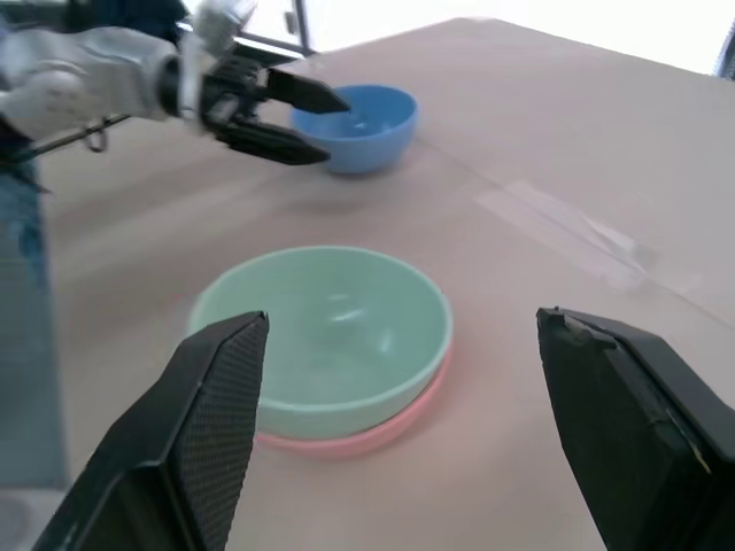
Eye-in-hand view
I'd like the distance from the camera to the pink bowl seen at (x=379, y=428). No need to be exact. about 21 cm
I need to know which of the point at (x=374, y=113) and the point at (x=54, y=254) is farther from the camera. the point at (x=374, y=113)
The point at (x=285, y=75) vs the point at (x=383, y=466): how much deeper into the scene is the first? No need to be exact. about 14 cm
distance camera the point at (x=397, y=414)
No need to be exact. about 21 cm
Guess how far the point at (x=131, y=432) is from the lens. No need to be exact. about 6 cm
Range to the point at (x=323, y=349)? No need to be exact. about 30 cm
